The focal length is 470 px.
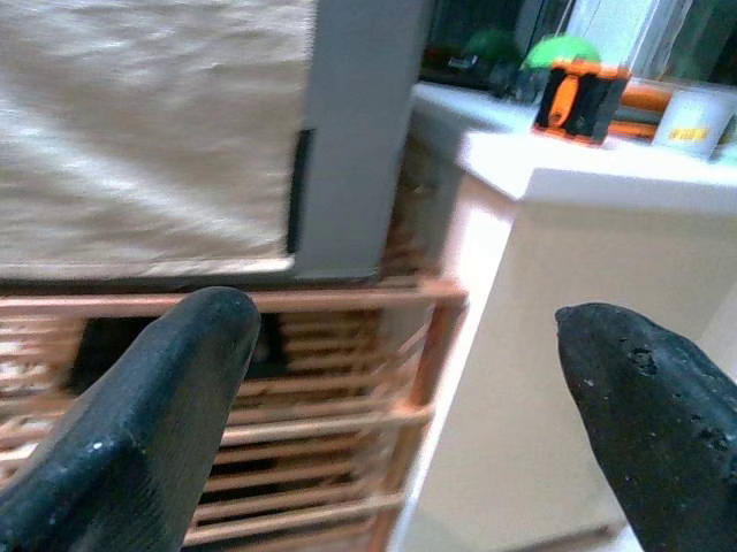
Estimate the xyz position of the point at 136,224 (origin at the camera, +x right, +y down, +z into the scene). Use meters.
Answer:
(-0.178, -0.034, 0.359)

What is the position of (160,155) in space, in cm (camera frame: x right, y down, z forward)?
(-15.1, -8.3, 34.1)

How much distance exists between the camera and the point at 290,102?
35.1 cm

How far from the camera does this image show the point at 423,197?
20.70 inches

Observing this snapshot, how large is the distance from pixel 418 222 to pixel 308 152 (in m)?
0.200

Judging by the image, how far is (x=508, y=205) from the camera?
415mm

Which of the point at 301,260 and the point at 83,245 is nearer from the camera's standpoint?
the point at 83,245

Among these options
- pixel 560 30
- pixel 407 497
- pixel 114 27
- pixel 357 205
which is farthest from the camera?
pixel 560 30

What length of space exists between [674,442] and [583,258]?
43.3 centimetres

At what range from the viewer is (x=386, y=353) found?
654 millimetres

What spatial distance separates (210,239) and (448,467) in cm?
43.6

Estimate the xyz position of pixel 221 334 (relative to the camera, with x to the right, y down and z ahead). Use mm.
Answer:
(-26, 12, 83)

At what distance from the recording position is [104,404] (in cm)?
6.0

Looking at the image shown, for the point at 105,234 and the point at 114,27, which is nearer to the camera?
the point at 114,27

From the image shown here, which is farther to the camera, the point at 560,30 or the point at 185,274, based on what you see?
the point at 560,30

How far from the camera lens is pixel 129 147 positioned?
13.09 inches

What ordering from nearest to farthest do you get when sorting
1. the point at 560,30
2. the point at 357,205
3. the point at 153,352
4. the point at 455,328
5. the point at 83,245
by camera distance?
1. the point at 153,352
2. the point at 83,245
3. the point at 357,205
4. the point at 455,328
5. the point at 560,30

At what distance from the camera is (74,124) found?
0.316m

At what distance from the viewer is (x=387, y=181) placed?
1.401ft

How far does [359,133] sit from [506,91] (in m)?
0.543

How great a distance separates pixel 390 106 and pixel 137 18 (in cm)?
19.0

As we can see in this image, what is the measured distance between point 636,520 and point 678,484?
14 millimetres

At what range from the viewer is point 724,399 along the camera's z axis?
0.207ft
